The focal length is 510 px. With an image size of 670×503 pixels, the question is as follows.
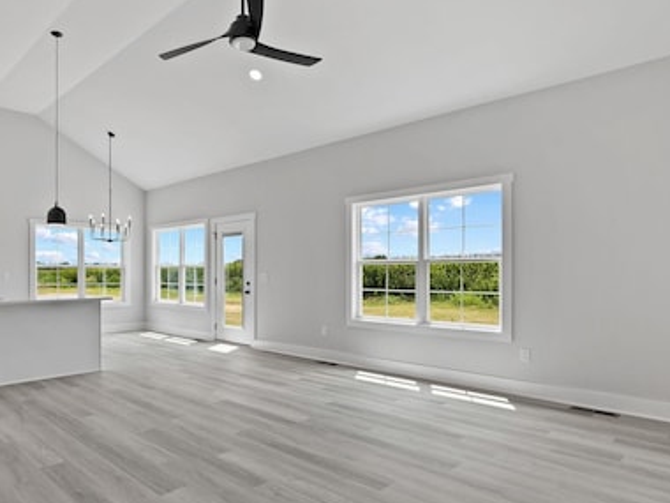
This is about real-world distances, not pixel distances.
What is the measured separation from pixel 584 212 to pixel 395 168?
2043 mm

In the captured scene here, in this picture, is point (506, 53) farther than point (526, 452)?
Yes

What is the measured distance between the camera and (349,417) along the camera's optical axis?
13.9 feet

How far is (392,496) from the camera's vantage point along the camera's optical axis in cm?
278

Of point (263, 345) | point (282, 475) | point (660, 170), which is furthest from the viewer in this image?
point (263, 345)

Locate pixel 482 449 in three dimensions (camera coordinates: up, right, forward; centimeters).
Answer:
(-134, 96, 362)

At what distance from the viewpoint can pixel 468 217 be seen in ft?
18.8

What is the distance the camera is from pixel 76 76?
6467 millimetres

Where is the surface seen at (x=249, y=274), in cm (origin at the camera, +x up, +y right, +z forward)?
(-37, -138, 796)

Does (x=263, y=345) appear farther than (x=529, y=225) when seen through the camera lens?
Yes

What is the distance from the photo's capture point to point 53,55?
5.65 meters

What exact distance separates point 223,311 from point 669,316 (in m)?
6.06

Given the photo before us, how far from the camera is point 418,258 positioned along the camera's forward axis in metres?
6.08

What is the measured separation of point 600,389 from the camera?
484 cm

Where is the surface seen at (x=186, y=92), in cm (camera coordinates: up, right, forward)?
(204, -194, 649)

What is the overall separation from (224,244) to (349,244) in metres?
2.79

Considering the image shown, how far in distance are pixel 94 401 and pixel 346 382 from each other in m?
2.59

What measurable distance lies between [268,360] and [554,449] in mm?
3856

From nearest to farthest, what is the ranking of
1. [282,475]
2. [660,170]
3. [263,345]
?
[282,475], [660,170], [263,345]

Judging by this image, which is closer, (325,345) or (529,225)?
(529,225)

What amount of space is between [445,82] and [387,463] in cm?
365

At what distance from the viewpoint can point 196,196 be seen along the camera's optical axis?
29.1 ft

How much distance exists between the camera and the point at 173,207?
30.7 feet
